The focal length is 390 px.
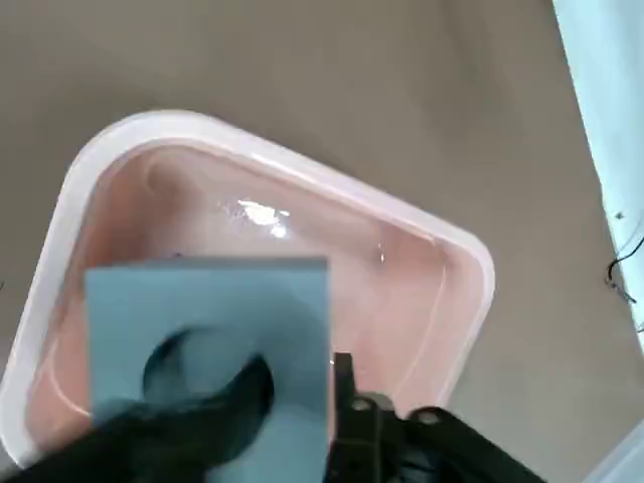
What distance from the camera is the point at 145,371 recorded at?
0.14 meters

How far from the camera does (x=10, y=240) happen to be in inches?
11.98

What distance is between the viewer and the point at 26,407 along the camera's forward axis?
8.82 inches

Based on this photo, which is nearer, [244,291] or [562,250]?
[244,291]

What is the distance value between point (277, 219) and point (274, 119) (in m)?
0.09

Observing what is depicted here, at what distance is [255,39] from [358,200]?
7.32 inches

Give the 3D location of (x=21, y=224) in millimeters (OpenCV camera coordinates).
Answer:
(-238, -17, 305)

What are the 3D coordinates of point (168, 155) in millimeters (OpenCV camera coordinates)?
(-127, -75, 319)

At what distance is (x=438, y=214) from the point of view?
468 mm

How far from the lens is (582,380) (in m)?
0.64

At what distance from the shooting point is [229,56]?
33.4cm

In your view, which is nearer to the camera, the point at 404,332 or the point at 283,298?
the point at 283,298

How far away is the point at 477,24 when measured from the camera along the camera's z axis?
0.42 m

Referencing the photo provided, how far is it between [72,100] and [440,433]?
0.34 m

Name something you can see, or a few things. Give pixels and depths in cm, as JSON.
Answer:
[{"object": "block", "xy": [211, 311], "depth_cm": 13.8}]

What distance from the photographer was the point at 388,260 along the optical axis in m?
0.41

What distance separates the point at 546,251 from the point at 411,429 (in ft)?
1.73

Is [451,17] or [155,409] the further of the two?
[451,17]
